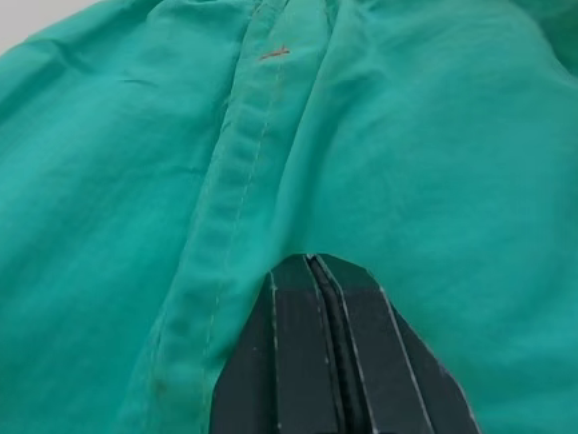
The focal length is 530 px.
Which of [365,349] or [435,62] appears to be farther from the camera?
[435,62]

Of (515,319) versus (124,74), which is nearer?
(515,319)

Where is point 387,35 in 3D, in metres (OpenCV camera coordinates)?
(0.028, -0.052, 0.154)

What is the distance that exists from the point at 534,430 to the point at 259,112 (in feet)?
0.276

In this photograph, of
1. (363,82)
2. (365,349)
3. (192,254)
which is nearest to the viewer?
(365,349)

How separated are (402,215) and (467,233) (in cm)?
1.3

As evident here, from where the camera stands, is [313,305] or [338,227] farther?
[338,227]

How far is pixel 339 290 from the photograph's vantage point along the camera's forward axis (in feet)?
0.239

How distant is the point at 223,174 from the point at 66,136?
1.67 inches

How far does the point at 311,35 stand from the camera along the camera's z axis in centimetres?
15.5

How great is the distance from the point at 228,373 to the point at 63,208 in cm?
5.9

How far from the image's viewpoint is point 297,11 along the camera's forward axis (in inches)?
6.70

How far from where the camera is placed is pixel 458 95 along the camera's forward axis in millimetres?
123

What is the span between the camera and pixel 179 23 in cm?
17.5

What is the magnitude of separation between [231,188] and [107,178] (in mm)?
28

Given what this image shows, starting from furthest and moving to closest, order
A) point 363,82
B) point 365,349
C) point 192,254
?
point 363,82, point 192,254, point 365,349

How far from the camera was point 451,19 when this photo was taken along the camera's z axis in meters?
0.150

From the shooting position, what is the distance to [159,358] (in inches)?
3.08

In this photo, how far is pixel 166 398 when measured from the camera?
0.244 feet

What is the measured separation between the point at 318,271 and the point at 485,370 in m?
0.031

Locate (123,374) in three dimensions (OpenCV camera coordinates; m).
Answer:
(-0.027, 0.026, 0.084)

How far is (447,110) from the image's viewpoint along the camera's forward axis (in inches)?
4.73

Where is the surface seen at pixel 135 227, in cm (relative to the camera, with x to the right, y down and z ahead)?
(-3.1, 0.2, 10.5)
